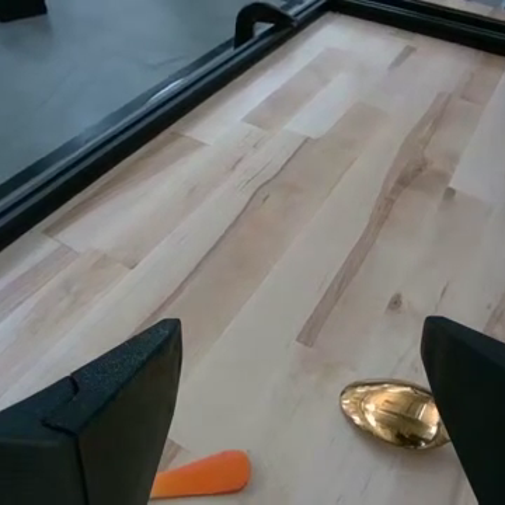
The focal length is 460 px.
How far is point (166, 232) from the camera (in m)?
0.372
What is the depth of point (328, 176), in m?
0.427
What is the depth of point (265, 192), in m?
0.409
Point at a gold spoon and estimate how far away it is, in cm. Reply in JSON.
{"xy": [387, 406], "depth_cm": 27.2}
